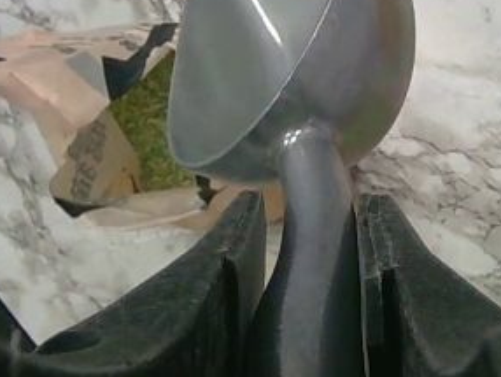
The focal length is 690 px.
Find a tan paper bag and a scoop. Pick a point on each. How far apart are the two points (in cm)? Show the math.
Tan paper bag: pixel (60, 78), depth ≈ 38.8 cm
Scoop: pixel (295, 53), depth ≈ 15.1 cm
Gap across the image ≈ 15.1 cm
Depth gap = 38.8 − 15.1 = 23.7 cm
Total distance = √(gap across the image² + depth gap²) = √(15.1² + 23.7²) = 28.1 cm
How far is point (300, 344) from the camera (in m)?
0.102
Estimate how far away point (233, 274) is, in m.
0.099
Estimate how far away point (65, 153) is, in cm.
38.6
